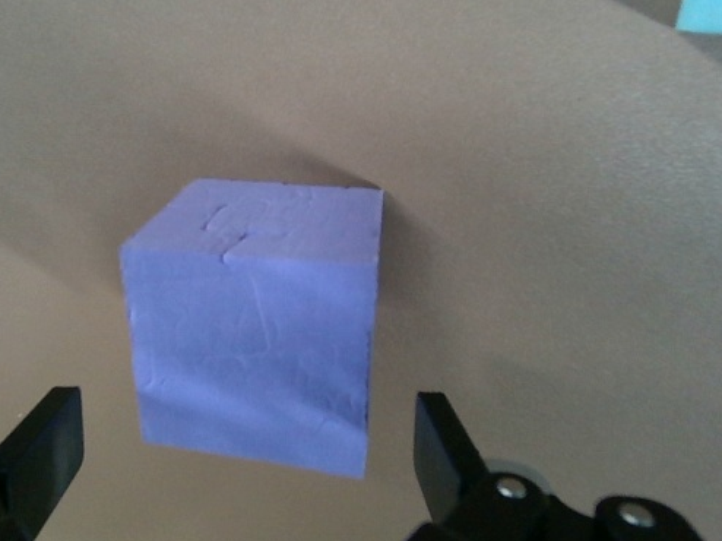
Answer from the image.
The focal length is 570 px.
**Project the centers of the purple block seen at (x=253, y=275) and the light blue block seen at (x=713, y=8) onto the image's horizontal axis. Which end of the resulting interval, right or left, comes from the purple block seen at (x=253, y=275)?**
left

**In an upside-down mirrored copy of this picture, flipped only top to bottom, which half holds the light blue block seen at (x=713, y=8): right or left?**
right

